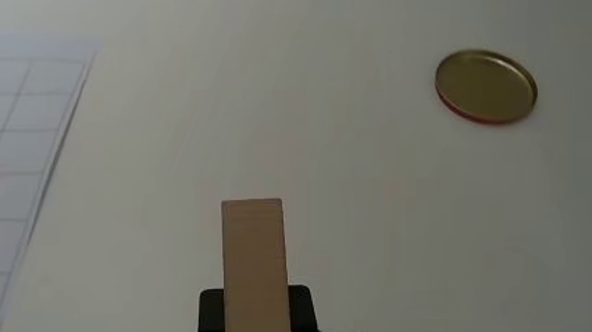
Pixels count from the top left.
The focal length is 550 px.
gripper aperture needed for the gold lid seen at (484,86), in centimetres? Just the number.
6.3

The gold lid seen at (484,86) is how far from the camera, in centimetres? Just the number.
34.3

